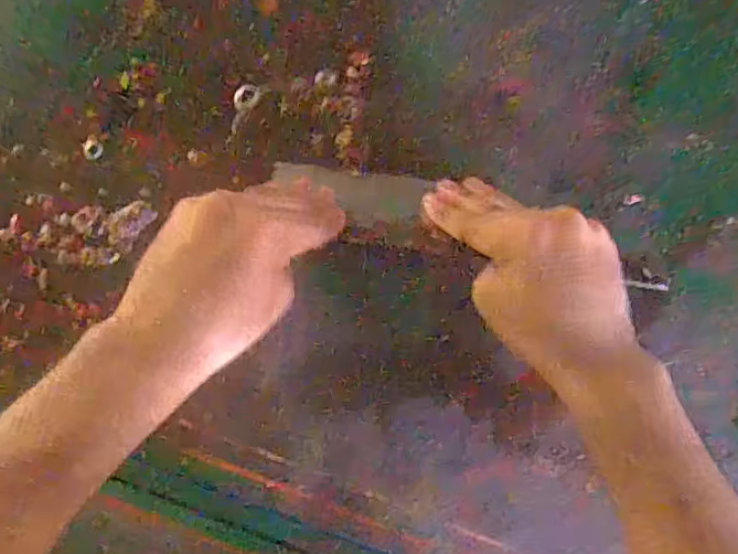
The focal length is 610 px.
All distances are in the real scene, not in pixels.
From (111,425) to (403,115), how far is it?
283mm

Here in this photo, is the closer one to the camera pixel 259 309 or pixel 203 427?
pixel 259 309

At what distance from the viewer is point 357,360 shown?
16.24 inches

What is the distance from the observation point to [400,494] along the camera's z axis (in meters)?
0.403

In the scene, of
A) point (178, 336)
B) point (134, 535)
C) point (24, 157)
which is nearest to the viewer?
point (178, 336)

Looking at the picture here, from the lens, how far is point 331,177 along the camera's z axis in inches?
16.38

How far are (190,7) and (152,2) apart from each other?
0.093ft

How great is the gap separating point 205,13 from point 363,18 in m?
0.118

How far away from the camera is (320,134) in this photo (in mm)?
433

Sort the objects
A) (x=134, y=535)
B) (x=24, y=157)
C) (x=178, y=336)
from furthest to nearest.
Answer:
1. (x=24, y=157)
2. (x=134, y=535)
3. (x=178, y=336)

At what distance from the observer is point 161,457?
0.395m

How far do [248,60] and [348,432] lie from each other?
0.902 ft

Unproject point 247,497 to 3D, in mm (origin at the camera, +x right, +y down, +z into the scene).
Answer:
(-80, 145, 404)

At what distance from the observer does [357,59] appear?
0.448m

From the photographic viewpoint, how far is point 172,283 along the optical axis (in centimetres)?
30.8

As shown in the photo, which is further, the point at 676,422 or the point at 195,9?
the point at 195,9

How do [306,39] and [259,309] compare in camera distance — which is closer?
[259,309]

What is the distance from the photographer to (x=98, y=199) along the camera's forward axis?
1.385 feet

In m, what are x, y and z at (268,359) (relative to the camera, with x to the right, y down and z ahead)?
(-0.067, 0.055, 0.409)

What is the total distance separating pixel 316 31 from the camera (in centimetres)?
45.3

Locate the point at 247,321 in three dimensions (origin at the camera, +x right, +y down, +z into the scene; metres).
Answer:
(-0.065, 0.024, 0.328)

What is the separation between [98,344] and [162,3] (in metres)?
0.285

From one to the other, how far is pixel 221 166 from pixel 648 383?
306mm
